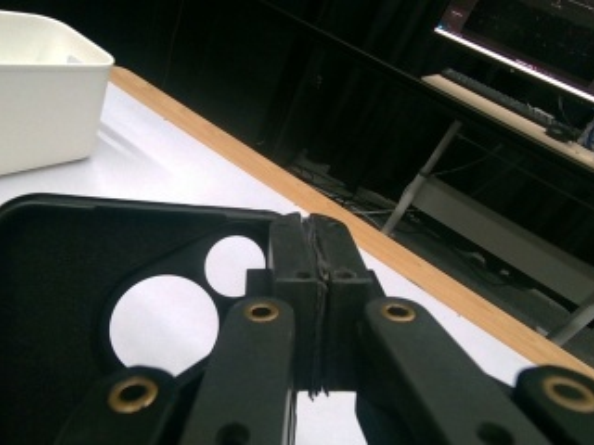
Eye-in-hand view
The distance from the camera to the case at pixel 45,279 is 0.08 meters.
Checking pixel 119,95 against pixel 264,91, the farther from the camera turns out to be pixel 264,91.
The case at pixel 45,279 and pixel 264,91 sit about 1.57 meters from each other.
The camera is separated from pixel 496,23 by 1.39 meters.
